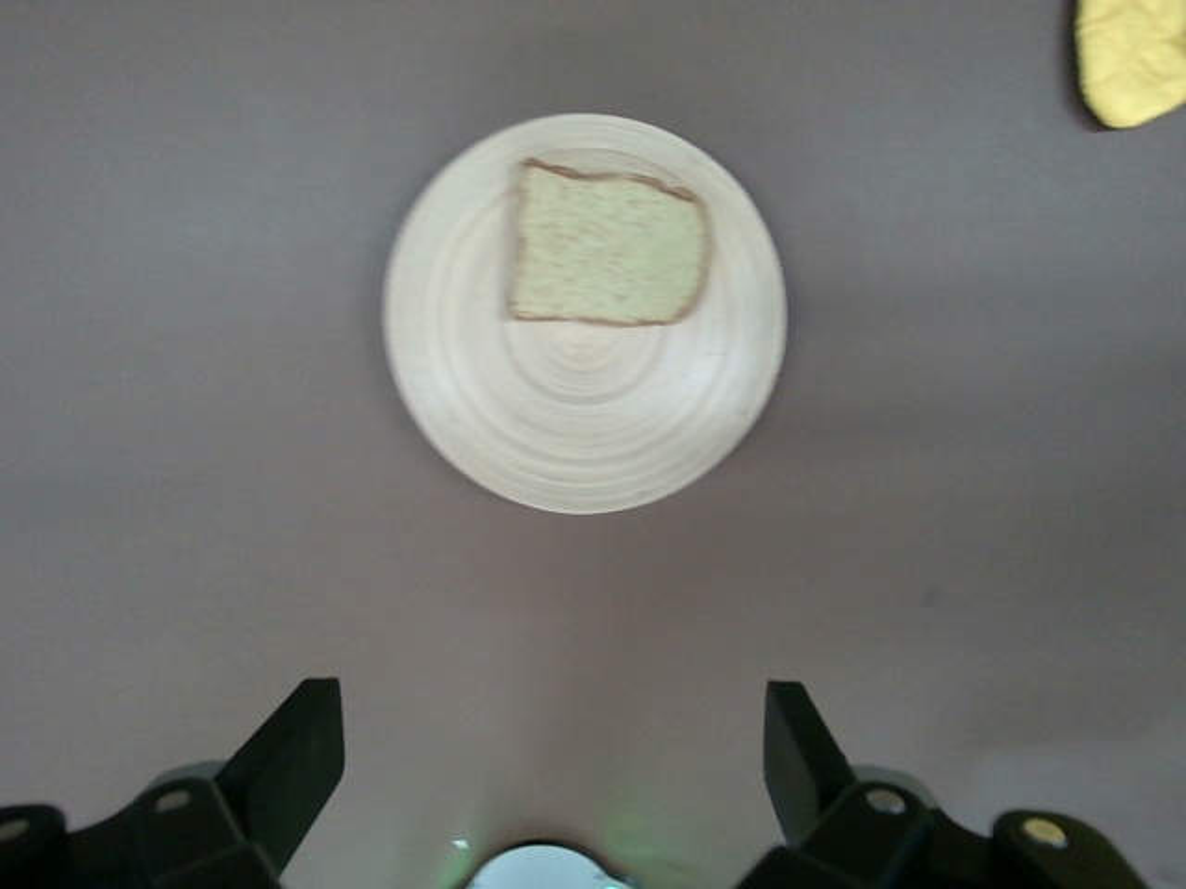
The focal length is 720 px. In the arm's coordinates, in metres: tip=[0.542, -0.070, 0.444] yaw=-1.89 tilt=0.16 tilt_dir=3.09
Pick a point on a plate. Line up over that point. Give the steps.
Plate: pixel (579, 417)
Spot straight below the gripper: (563, 401)
Gap right in the picture ≈ 0.012 m
Gap up in the picture ≈ -0.014 m
Picture right, in the arm's axes = (cos(yaw), sin(yaw)) = (cos(-1.89), sin(-1.89)) = (-0.314, -0.949)
Picture up, in the arm's axes = (-sin(yaw), cos(yaw)) = (0.949, -0.314)
Move = gap right × picture right + gap up × picture up = 0.012 × (-0.314, -0.949) + (-0.014) × (0.949, -0.314) = (-0.017, -0.007) m
Target = tip + move = (0.542, -0.070) + (-0.017, -0.007) = (0.525, -0.077) m
Distance to move = √((-0.017)² + (-0.007)²) = 0.018 m
Lined up before the move (within 0.02 m)? 0.018 < 0.02, so yes
